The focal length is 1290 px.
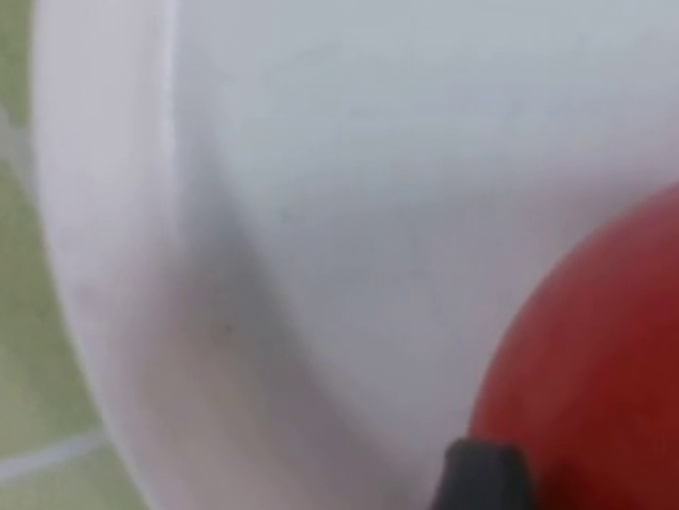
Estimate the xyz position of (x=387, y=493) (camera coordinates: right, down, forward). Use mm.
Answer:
(7, 34, 184)

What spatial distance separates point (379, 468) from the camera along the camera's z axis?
184 mm

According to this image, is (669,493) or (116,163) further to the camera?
(116,163)

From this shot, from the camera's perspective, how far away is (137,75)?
17.3cm

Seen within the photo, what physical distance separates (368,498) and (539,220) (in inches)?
1.84

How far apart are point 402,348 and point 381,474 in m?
0.02

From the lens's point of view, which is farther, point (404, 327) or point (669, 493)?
point (404, 327)

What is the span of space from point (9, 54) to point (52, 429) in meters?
0.05

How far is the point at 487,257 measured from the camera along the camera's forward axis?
0.584ft

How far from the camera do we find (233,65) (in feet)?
0.58

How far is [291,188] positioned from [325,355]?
0.078ft

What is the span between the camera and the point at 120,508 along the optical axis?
0.628 ft

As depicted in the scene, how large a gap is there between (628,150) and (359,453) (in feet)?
0.19

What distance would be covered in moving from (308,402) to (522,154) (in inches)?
1.81

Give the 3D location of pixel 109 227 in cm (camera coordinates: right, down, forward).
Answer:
(-3.0, -0.4, 17.1)

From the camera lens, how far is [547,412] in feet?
0.35

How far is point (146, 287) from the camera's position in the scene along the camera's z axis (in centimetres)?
17.3

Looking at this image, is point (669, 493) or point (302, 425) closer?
point (669, 493)

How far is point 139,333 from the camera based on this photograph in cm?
17.2

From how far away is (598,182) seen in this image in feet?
0.57

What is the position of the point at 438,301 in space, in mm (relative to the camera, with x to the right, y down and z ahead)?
(14, 7, 180)
